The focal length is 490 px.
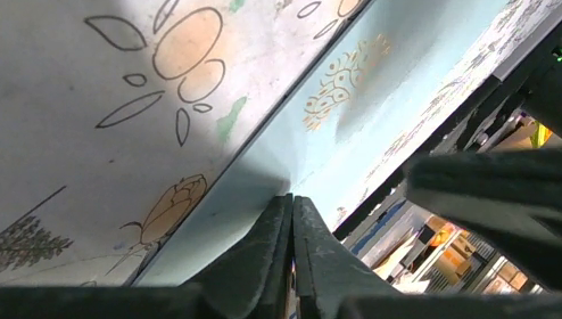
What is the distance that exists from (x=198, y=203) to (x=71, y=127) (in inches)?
1.92

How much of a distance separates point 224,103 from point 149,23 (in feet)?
0.095

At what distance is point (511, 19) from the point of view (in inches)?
9.26

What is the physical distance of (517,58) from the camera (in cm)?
34.6

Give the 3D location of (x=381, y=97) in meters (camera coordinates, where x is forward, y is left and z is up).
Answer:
(0.160, -0.033, 0.020)

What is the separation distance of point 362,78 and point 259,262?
0.064 metres

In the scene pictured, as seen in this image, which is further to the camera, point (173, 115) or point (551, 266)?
point (551, 266)

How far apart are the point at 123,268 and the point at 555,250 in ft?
0.384

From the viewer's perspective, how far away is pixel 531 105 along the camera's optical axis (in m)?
0.402

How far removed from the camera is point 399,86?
16.7 centimetres

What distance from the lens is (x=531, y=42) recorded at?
0.345 meters

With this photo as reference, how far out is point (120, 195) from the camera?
0.283 ft

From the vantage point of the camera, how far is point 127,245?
3.98 inches

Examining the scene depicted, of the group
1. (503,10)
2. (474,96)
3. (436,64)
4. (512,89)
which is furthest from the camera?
(512,89)

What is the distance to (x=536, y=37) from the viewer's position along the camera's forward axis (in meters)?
0.346

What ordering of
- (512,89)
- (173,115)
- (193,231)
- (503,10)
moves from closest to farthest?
(173,115) < (193,231) < (503,10) < (512,89)

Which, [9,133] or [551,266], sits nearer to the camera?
[9,133]

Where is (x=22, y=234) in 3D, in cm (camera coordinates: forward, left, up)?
(7.4, 3.8, -1.1)

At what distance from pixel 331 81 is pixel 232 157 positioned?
1.23 inches

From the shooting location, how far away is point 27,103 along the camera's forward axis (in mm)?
58

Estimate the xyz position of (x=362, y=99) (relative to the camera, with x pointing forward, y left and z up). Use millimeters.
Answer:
(146, -24, 18)

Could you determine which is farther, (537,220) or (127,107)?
(537,220)

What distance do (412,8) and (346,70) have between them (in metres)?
0.026
